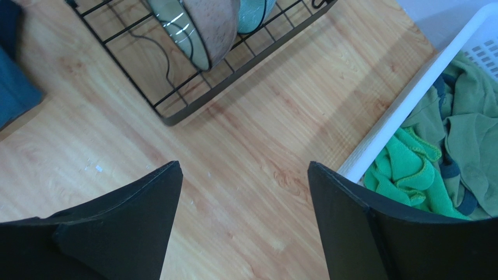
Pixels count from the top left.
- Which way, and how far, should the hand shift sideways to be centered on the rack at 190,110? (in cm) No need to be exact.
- 6 cm to the left to line up with the rack at 190,110.
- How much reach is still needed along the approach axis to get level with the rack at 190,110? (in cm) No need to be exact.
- 11 cm or so.
